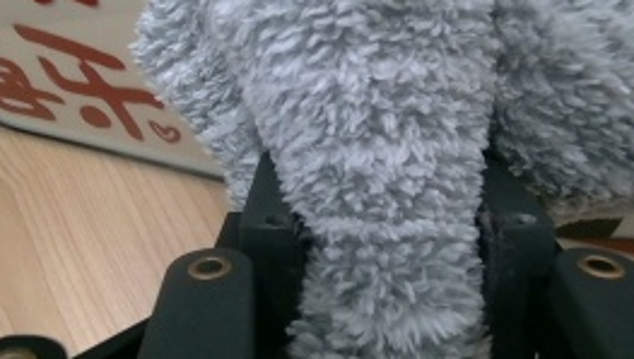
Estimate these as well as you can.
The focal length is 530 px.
Operator: Can you tell how far point (577, 167) is from the camera?
Robot: around 8.6 cm
Operator: Work out how far point (27, 54) is from the camera's viewpoint.
Robot: around 17.2 cm
Operator: Next, the distance between point (360, 131) and point (63, 165).
Robot: around 18.4 cm
Operator: Which one's further back, point (47, 59) or point (360, 131)?
Robot: point (47, 59)
Operator: does the camera sit more than 5.1 cm from point (336, 145)
Robot: yes
Operator: Camera-to-point (63, 165) range?
Robot: around 22.2 cm
Operator: What is the direct line distance between point (27, 54) and point (336, 145)?
Robot: around 14.0 cm
Operator: What's the camera's distance to point (319, 133)?
Robot: around 7.9 cm
